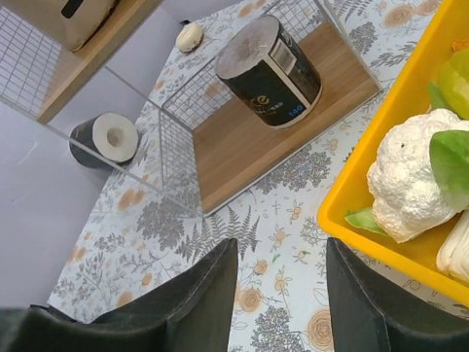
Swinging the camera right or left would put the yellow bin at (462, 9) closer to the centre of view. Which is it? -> Right.
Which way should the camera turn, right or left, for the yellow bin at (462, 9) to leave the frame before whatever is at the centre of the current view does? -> Left.
